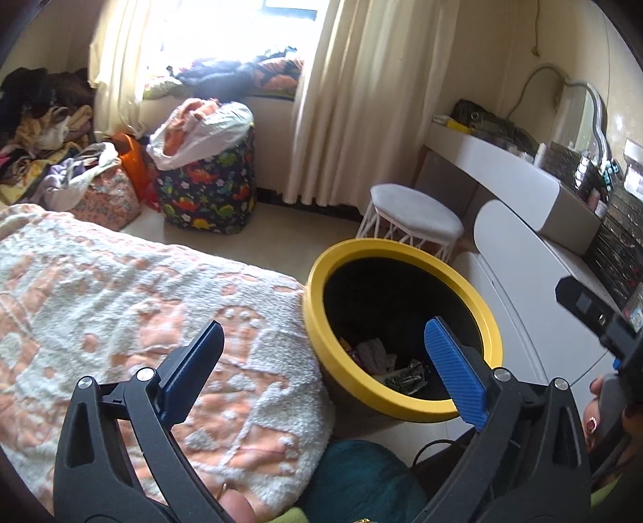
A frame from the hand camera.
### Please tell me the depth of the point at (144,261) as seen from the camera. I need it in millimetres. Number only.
258

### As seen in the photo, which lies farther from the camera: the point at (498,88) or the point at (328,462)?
point at (498,88)

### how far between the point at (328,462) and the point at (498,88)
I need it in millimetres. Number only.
1753

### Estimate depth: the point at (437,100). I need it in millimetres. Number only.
962

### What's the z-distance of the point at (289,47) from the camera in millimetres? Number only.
1020

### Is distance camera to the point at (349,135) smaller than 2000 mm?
Yes

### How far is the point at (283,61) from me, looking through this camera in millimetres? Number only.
999

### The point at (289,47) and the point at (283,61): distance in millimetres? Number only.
158

